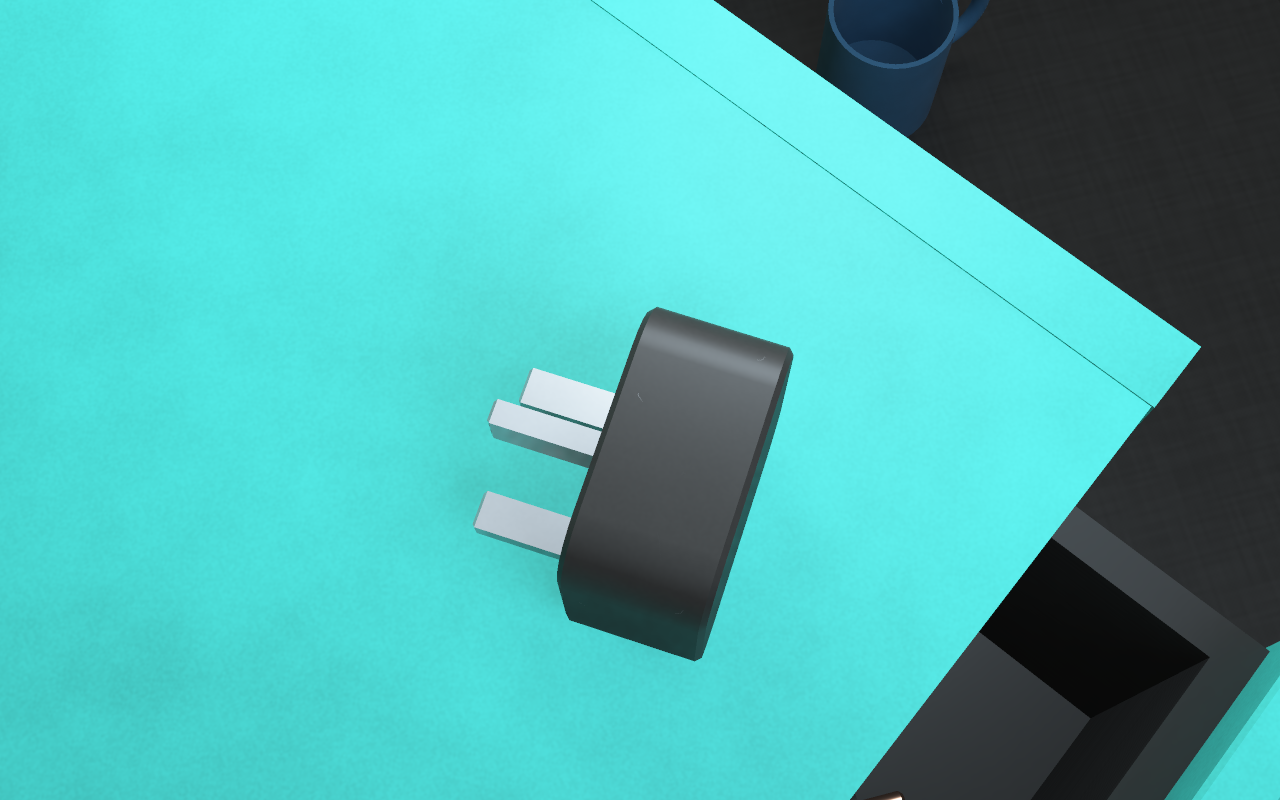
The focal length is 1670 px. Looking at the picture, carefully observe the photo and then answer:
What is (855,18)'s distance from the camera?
1028mm

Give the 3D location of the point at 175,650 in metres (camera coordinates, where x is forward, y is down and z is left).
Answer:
(0.276, 0.041, 0.077)

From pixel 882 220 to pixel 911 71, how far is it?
2.241 feet

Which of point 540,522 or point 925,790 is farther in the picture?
point 925,790

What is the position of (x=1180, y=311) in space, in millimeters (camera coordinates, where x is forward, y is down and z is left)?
(1005, -53, -325)

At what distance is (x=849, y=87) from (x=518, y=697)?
76.3cm

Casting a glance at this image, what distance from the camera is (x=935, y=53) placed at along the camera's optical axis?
3.122 ft

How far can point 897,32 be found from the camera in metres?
1.04

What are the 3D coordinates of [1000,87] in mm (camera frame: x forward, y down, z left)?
(1052, -197, -227)

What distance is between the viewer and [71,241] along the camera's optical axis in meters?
0.30

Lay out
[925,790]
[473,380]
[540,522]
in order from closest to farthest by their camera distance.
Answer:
[540,522], [473,380], [925,790]

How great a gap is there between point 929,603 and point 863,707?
21mm

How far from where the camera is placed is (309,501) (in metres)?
0.28

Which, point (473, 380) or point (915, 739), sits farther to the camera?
point (915, 739)

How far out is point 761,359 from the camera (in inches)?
9.62

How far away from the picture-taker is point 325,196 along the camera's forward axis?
0.30m

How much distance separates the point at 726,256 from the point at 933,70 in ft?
2.33

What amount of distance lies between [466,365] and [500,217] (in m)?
0.03

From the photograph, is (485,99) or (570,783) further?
(485,99)

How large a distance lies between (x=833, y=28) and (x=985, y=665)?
62.1 centimetres

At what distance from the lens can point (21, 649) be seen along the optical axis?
0.28m

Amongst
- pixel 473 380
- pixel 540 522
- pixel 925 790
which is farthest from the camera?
pixel 925 790

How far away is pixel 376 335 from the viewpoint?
0.29 metres
